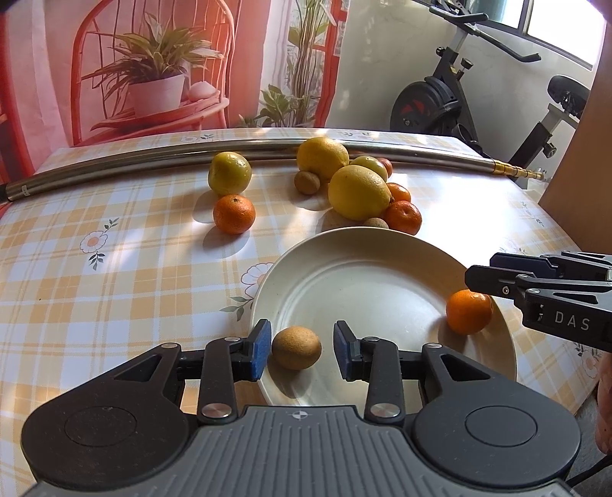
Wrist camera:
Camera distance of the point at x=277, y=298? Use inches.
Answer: about 7.6 inches
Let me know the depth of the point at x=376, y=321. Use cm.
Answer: about 20.3 centimetres
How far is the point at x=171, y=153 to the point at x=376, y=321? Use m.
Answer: about 0.297 metres
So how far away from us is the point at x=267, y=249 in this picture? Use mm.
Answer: about 249 millimetres
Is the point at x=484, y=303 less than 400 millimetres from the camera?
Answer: yes
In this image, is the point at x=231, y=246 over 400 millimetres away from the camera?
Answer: no
